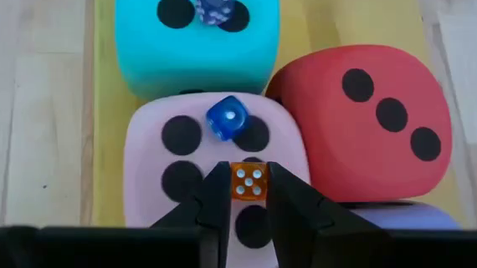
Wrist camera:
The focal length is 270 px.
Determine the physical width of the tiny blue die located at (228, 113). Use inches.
0.6
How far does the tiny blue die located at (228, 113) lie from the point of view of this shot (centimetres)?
10.7
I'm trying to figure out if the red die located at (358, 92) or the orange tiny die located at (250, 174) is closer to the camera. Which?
orange tiny die
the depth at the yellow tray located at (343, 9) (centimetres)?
23.8
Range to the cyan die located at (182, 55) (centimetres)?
12.2
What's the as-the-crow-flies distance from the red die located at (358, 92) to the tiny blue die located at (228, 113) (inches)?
2.7
